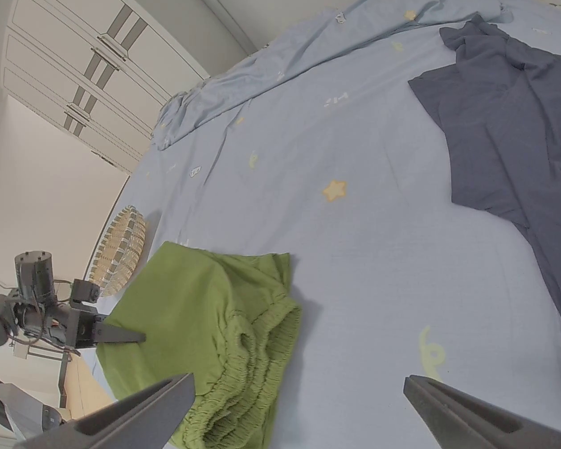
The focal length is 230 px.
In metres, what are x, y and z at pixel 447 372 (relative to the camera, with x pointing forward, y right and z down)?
(0.138, 0.140, 0.117)

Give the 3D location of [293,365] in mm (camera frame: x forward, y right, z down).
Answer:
(217, 13, 149)

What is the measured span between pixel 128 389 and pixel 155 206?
58.2 centimetres

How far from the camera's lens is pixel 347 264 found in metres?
0.245

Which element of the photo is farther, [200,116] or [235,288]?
[200,116]

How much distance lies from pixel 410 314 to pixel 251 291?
0.559ft

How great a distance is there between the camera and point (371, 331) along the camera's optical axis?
0.194 metres

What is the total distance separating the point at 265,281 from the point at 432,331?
0.182 m

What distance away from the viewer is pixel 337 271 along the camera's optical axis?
24.7 cm

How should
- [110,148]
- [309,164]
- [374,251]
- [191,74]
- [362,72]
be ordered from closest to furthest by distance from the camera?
[374,251]
[309,164]
[362,72]
[191,74]
[110,148]

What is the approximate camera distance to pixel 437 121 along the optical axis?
10.81 inches

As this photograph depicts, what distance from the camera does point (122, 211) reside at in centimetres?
64.5

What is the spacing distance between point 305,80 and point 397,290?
562mm

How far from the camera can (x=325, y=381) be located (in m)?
0.190

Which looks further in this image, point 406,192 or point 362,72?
point 362,72

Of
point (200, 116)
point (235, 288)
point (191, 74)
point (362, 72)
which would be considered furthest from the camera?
point (191, 74)

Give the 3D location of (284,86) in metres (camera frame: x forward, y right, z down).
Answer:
(0.606, 0.008, -0.384)

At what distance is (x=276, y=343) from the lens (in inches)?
8.65

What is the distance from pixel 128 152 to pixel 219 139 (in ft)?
6.041

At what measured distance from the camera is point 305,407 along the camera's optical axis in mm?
184

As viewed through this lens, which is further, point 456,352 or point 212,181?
point 212,181

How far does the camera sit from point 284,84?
614mm

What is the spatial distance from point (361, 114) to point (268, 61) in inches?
18.70
